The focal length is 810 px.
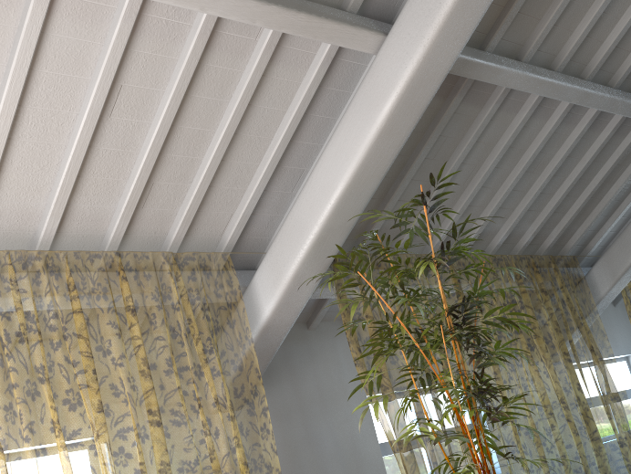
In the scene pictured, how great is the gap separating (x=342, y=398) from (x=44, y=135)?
11.5 ft

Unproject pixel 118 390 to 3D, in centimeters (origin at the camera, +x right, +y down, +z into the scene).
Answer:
(-253, 198, 1042)

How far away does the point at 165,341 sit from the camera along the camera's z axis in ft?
34.6

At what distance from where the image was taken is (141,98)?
441cm

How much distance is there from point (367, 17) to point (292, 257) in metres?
1.54

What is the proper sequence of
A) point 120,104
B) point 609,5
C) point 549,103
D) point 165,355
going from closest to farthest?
1. point 120,104
2. point 609,5
3. point 549,103
4. point 165,355

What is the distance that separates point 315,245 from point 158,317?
6002mm

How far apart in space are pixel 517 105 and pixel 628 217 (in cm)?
316

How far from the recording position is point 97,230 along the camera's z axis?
16.1ft

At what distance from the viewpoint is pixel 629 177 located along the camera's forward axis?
25.8 ft

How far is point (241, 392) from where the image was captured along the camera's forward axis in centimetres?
1008

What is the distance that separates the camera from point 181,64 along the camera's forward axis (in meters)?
4.34

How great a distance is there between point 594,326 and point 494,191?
6947 millimetres

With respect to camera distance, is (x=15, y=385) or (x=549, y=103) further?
(x=15, y=385)

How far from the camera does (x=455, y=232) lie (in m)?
4.61

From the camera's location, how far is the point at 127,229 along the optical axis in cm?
502

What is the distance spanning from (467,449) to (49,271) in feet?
24.1

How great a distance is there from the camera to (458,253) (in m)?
4.74

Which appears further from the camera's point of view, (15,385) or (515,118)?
(15,385)

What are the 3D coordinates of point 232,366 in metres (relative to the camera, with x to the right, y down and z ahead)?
(-1.04, 1.63, 10.15)

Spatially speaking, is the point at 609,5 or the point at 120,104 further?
the point at 609,5

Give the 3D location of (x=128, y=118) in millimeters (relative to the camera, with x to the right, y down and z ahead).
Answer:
(-1021, -645, 4456)

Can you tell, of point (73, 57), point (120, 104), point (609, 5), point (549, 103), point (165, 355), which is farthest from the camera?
point (165, 355)
